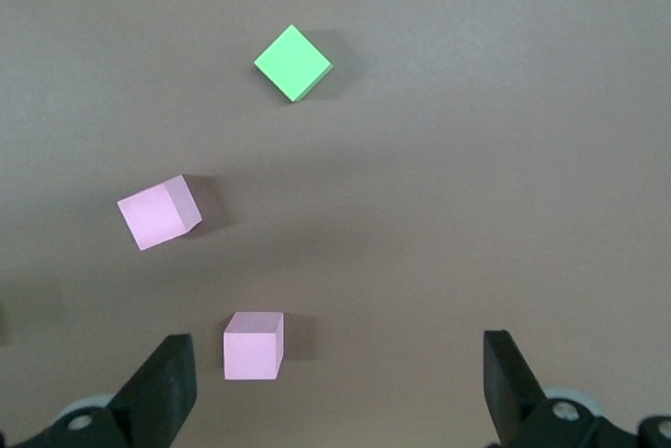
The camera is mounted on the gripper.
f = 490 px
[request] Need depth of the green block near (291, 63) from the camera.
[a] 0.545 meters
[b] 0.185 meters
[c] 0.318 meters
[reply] [a]
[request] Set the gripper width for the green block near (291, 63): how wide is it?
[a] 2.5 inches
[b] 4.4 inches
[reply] [a]
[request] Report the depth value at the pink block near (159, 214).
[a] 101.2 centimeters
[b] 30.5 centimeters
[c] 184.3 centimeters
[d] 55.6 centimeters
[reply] [d]
